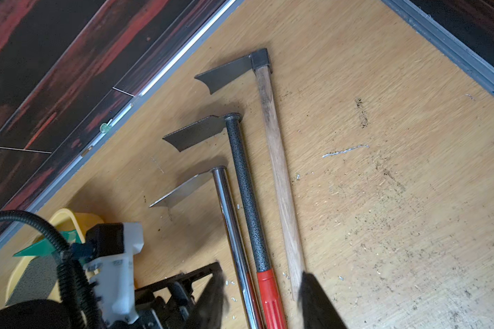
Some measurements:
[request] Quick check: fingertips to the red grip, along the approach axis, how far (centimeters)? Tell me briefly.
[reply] Looks like 13.8 centimeters.
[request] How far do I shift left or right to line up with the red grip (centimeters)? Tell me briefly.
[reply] About 2.3 centimeters right, I think.
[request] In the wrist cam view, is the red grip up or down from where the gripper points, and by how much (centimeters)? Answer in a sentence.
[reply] You need 23.9 centimeters down.
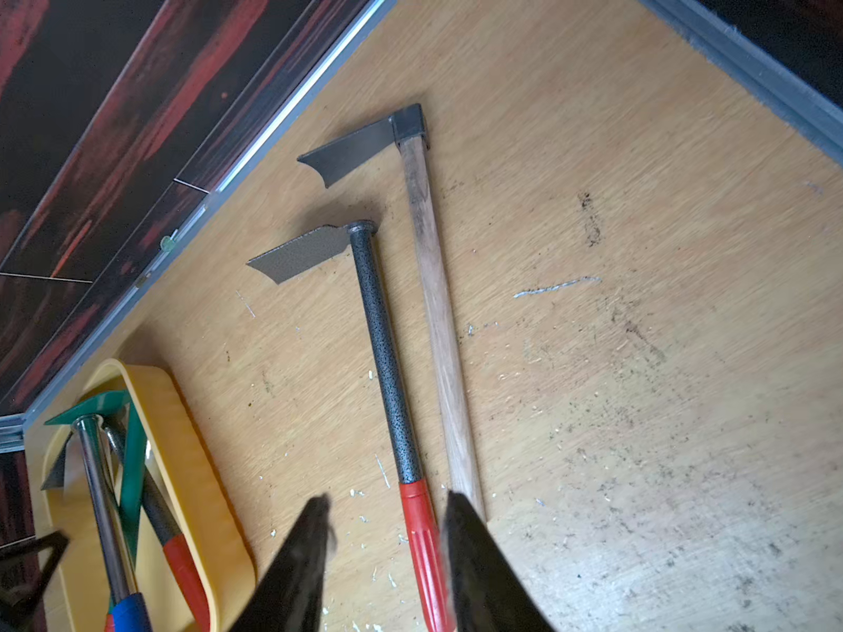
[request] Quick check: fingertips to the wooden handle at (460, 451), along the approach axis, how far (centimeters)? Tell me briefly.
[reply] Looks like 15.6 centimeters.
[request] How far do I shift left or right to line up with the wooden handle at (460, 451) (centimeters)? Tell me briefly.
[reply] About 6.8 centimeters right, I think.
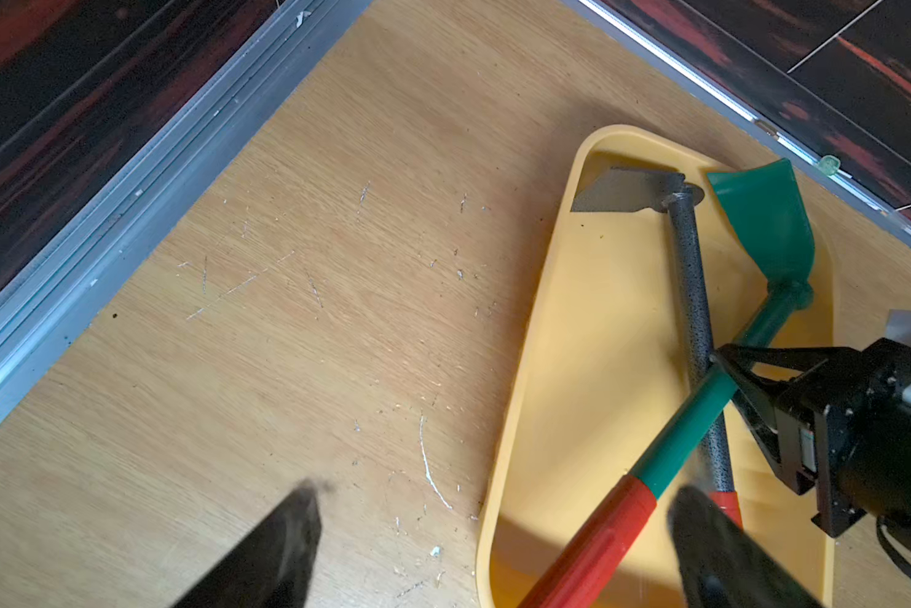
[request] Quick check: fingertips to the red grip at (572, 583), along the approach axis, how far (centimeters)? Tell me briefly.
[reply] Looks like 6.9 centimeters.
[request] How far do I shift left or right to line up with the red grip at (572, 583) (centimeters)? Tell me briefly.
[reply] About 4.8 centimeters right, I think.
